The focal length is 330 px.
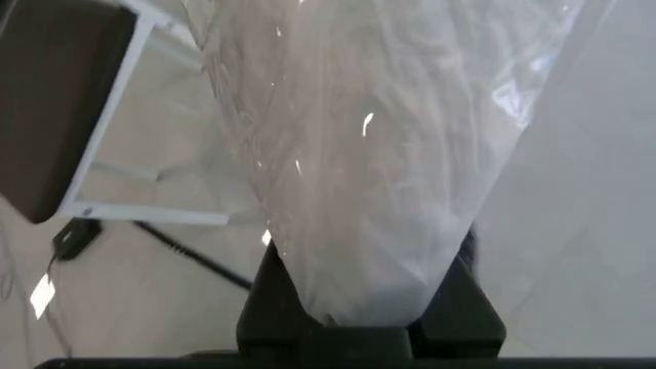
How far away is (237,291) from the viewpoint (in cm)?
84.5

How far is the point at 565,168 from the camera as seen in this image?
0.582 meters

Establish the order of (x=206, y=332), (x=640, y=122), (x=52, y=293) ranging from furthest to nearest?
(x=52, y=293), (x=206, y=332), (x=640, y=122)

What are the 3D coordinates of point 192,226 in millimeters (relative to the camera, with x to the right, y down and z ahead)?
(-382, 121, 941)

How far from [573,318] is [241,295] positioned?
0.700 meters

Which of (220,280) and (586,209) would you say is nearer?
(586,209)

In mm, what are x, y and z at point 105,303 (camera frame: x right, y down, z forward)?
(-717, 390, 1058)

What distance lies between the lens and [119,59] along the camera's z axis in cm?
59.6

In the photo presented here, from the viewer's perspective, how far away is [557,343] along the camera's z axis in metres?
0.565

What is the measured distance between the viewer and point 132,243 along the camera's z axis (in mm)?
1041

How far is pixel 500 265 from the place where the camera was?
0.610m

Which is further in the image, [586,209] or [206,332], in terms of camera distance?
[206,332]

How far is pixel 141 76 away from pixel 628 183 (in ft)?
4.412

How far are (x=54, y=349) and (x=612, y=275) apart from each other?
5.265 ft

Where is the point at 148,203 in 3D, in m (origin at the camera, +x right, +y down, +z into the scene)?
(-0.556, 0.062, 1.026)

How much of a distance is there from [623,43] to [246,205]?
84.3 centimetres

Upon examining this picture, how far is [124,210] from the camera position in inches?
33.84

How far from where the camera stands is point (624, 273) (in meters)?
0.535

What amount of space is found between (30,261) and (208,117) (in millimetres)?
1018

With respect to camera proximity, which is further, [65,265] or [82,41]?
[65,265]

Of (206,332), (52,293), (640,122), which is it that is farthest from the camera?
(52,293)

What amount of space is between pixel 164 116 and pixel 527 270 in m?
1.061

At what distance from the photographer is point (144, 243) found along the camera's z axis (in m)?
1.017
